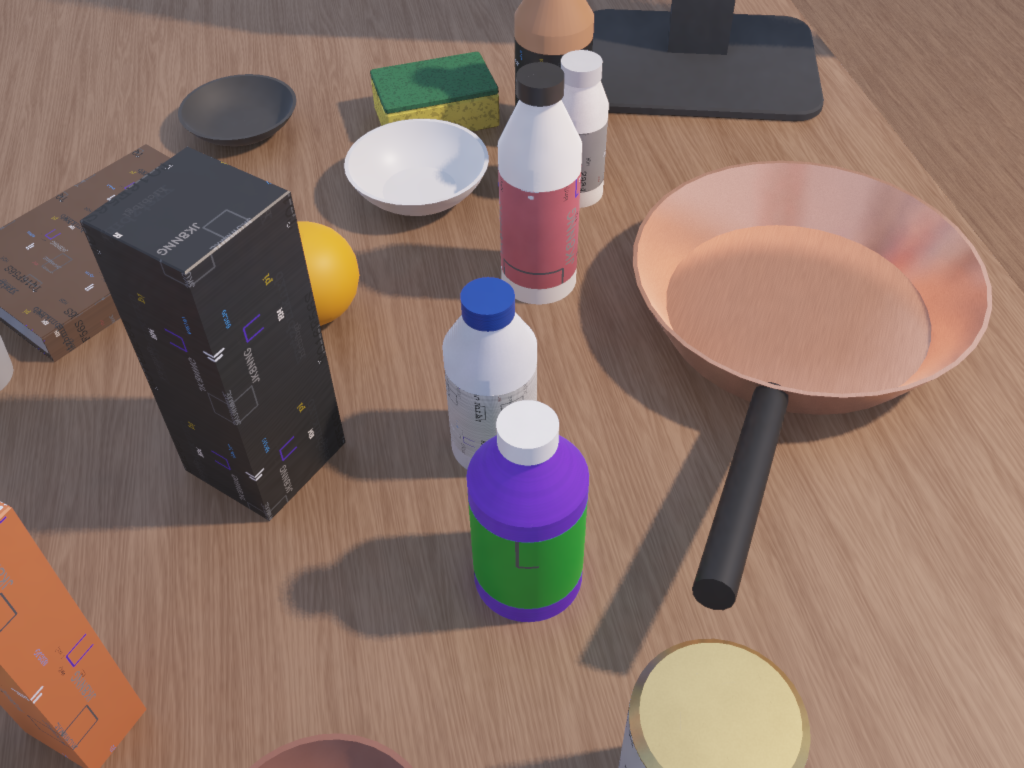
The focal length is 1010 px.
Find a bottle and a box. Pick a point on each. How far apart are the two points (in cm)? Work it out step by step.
Bottle: pixel (539, 189), depth: about 65.8 cm
Box: pixel (223, 324), depth: about 49.9 cm
Difference across the image: about 18.8 cm
Depth difference = 65.8 - 49.9 = 15.9 cm
Straight-line distance = sqrt(difference across the image^2 + depth difference^2) = sqrt(18.8^2 + 15.9^2) = 24.6 cm
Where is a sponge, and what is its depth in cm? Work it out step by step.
Location: (438, 91)
Opposite edges: (375, 107), (498, 87)
Size in the image = sqrt((498 - 375)^2 + (107 - 87)^2) = 125 px
True size: about 10.5 cm
Depth = focal length * true size / size in the image = 1010 * 10.5 / 125 = 84.8 cm
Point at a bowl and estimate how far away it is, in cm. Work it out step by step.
Location: (416, 166)
Opposite edges: (345, 167), (486, 167)
Size in the image = 486 - 345 = 141 px
True size: about 11.2 cm
Depth = focal length * true size / size in the image = 1010 * 11.2 / 141 = 80.2 cm
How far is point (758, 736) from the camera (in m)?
0.407
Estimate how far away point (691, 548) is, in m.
0.595
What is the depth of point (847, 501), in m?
0.616
